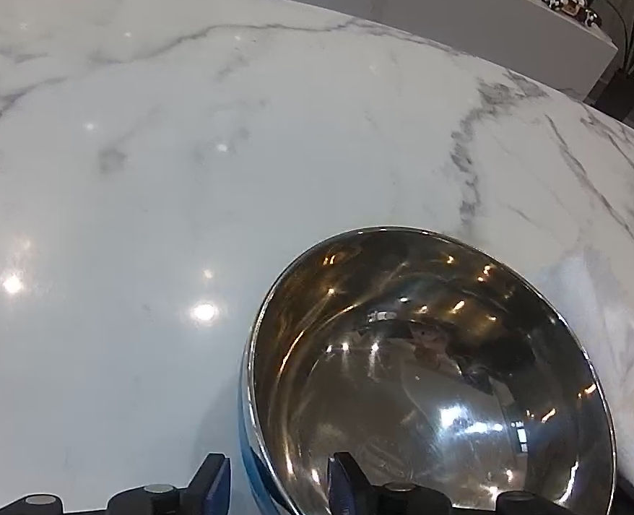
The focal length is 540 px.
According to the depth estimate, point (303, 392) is 15.6 centimetres from the camera.
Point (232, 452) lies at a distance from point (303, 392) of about 5.1 centimetres.
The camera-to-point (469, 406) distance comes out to 17.0 centimetres.
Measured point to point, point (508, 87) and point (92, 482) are 49.9 centimetres apart.
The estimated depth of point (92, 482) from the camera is 16.2 centimetres.
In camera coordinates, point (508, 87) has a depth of 50.0 centimetres.
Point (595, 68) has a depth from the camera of 144.9 centimetres.
